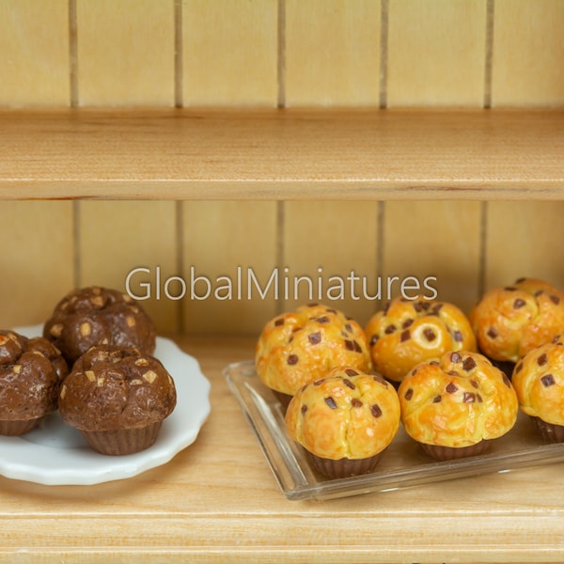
**Question:** Am I right that pixel <524, 221> is closer to the camera than the brown paper muffin liner located at <122, 439>, or not? Write 1 for yes and 0 for no.
**Answer:** 0

**Question:** Work out which of pixel <391, 277> and pixel <5, 192> is closer to the camera.
**Answer:** pixel <5, 192>

**Question:** How far from the camera would you say the miniature muffin located at <457, 404> is, in cm?
**Answer:** 17.8

**Question:** What is the distance between the miniature muffin located at <457, 404> and the brown paper muffin liner located at <122, 439>, measured point to point, in cm?
**Answer:** 4.4

**Question:** What's the z-distance of the chocolate muffin top located at <116, 390> from the camera, in cm?
**Answer:** 18.0

**Question:** Tell me the distance from the viewpoint to pixel <290, 467>. Use cm.
**Answer:** 18.1

